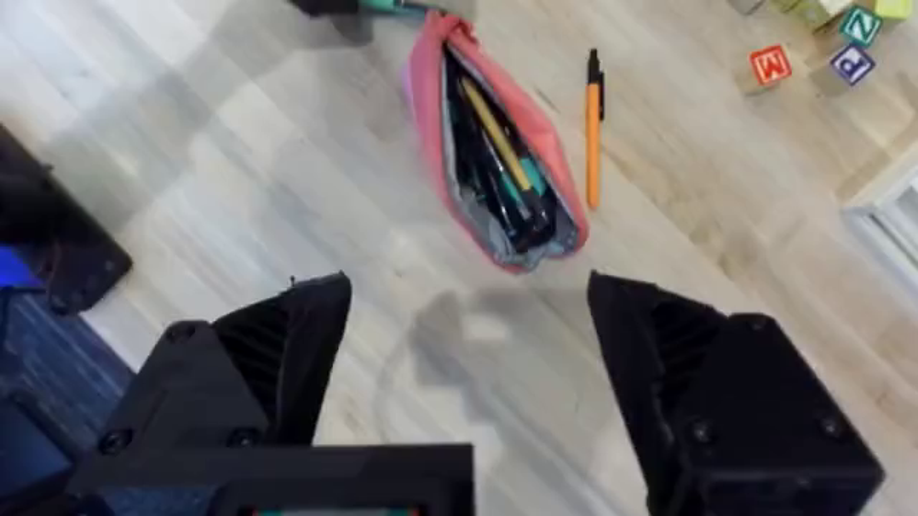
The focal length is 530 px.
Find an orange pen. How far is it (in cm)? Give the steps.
Pixel: (593, 122)
Edge pixels: (594, 48), (594, 208)
Apparent size = 208 - 48 = 160 px
Real size ≈ 14.6 cm
Depth = focal length * real size / apparent size = 530 * 14.6 / 160 = 48.4 cm
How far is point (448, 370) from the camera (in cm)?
47.7
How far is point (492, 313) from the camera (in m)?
0.478
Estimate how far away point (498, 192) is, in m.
0.447
